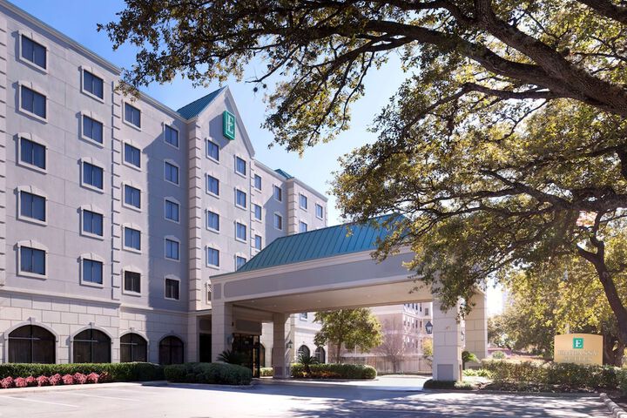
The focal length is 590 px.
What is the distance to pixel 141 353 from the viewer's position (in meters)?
34.1

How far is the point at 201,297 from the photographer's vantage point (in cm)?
3866

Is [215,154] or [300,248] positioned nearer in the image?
[300,248]

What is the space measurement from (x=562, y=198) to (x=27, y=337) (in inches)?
936

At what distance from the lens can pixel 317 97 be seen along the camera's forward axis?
1312 centimetres

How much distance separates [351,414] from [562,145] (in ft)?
28.6

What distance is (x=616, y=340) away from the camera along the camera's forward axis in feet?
143

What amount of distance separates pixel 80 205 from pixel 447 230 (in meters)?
20.9

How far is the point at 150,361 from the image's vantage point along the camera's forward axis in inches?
1355

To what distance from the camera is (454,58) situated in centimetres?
1000

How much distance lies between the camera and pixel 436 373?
25.5 metres

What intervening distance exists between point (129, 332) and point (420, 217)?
21484 mm

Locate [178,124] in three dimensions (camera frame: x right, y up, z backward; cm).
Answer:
(-892, 557, -3922)

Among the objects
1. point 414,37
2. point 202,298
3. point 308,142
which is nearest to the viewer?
point 414,37

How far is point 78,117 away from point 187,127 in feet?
31.6

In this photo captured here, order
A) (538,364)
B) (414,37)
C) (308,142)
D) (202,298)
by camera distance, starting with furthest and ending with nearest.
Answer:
1. (202,298)
2. (538,364)
3. (308,142)
4. (414,37)

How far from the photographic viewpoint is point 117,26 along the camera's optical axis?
9.92 m

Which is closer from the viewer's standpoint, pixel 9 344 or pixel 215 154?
pixel 9 344

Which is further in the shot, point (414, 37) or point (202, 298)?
point (202, 298)

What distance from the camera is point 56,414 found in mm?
15062

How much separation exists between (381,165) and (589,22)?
5011 millimetres

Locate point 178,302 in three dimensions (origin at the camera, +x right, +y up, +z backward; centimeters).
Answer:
(-855, -595, -3756)

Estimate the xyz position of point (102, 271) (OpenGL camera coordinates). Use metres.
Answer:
(-11.32, -3.34, -31.69)
